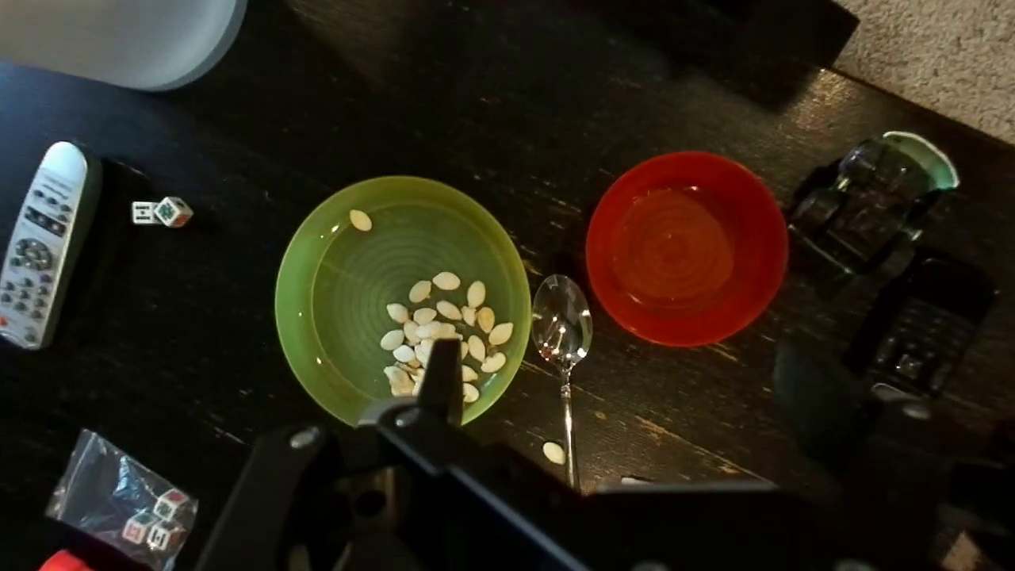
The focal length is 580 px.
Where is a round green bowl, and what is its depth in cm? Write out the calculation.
Position in the image: (357, 262)
Edges: (274, 302), (530, 298)
Size in the image = sqrt((530 - 274)^2 + (302 - 298)^2) = 256 px
True size ≈ 18.5 cm
Distance = focal length * true size / size in the image = 580 * 18.5 / 256 = 41.9 cm
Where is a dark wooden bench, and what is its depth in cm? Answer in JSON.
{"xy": [239, 142], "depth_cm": 43.9}
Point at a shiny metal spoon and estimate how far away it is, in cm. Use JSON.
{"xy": [561, 316], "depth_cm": 39.0}
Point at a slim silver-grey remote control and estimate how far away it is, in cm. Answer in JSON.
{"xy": [36, 254], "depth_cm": 44.8}
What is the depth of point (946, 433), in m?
0.110
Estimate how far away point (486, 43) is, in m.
0.408
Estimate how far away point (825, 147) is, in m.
0.380
